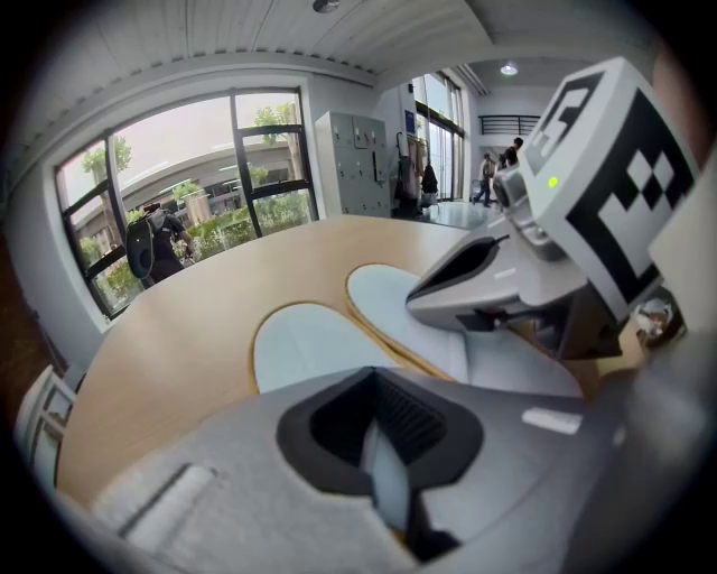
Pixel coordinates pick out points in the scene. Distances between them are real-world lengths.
[INFO] d(pixel (514, 247), pixel (310, 283)): 0.24m.
[INFO] pixel (261, 313) range from camera: 0.19m.
[INFO] farthest of pixel (310, 283) and pixel (426, 159): Pixel (426, 159).
[INFO] direct distance pixel (261, 313)–pixel (439, 173): 5.50m.
[INFO] depth of pixel (514, 247): 0.08m.
[INFO] measured depth of pixel (327, 214): 2.22m.
[INFO] range pixel (426, 159) to pixel (327, 214): 2.43m.
[INFO] pixel (439, 173) depth: 4.06m.
